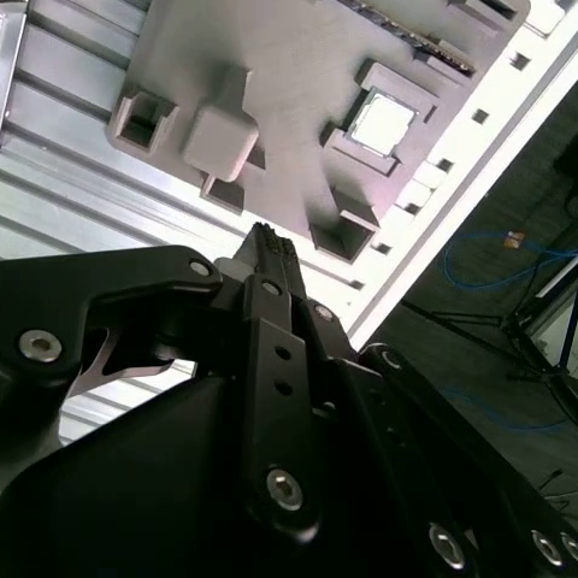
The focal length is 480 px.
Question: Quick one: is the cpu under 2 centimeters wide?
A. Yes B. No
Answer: B

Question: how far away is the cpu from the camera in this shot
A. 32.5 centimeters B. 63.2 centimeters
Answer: A

